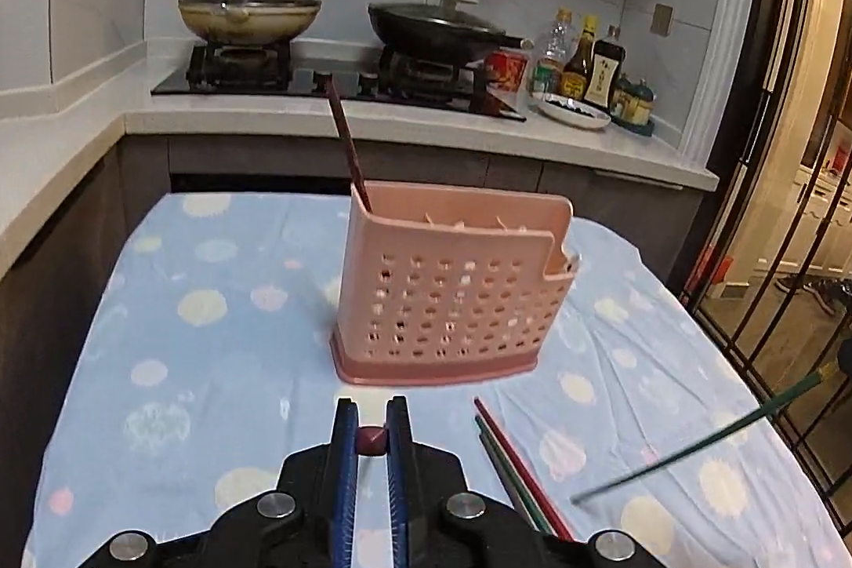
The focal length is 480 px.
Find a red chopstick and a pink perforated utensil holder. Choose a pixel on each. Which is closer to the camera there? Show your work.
Red chopstick: pixel (550, 515), depth ≈ 29.3 cm
Pink perforated utensil holder: pixel (455, 284), depth ≈ 33.4 cm
Depths: 29.3 < 33.4
Closer: red chopstick
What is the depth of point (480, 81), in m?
1.003
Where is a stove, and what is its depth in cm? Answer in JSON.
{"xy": [402, 78], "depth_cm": 103.1}
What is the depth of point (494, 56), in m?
1.177
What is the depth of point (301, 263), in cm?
50.2
